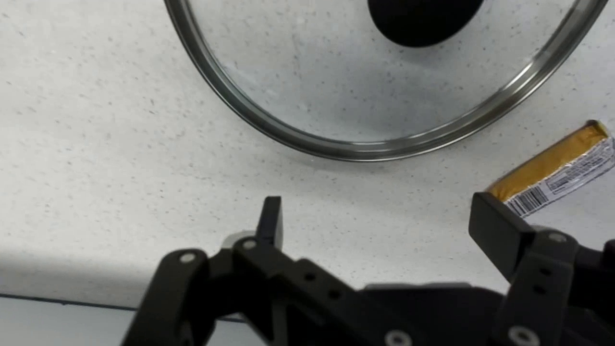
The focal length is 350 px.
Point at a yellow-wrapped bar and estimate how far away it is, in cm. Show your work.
Pixel: (559, 168)
Opposite edges: (541, 152), (568, 193)
Apparent size = sqrt((568 - 541)^2 + (193 - 152)^2) = 49 px
Physical size: about 4.1 cm
Distance = focal length * physical size / apparent size = 350 * 4.1 / 49 = 29.3 cm
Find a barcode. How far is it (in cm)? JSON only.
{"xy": [528, 199], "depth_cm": 31.3}
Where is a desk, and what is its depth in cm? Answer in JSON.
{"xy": [120, 168], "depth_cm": 30.0}
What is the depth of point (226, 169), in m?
0.31
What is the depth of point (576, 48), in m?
0.26
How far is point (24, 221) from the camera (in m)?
0.33
